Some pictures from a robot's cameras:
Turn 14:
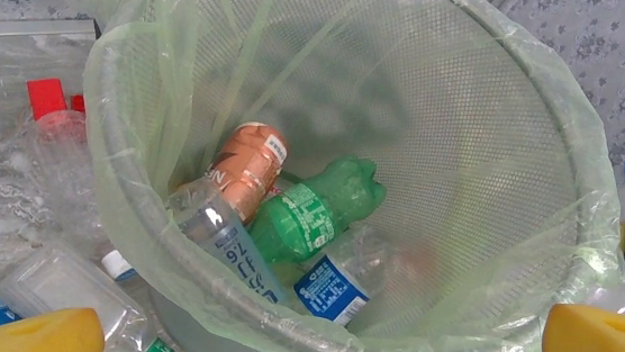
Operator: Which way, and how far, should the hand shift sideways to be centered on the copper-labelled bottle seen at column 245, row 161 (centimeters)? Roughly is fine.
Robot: 6cm to the left
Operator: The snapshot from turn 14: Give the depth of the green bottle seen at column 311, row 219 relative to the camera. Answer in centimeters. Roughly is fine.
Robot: 37cm
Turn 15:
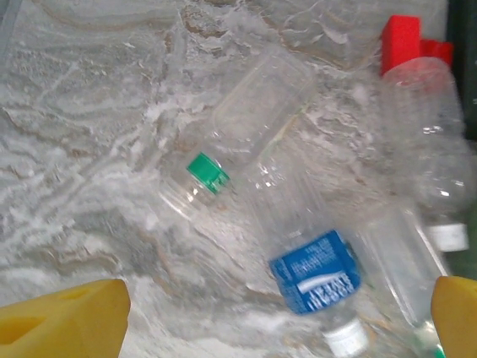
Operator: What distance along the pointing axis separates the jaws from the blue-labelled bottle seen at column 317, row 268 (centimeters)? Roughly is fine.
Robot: 12cm
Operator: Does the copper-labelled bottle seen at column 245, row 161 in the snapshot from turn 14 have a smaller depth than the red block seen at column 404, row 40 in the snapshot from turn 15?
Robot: no
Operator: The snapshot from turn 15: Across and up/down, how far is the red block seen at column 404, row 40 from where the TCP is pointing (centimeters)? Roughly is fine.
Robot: 12cm to the right, 5cm up
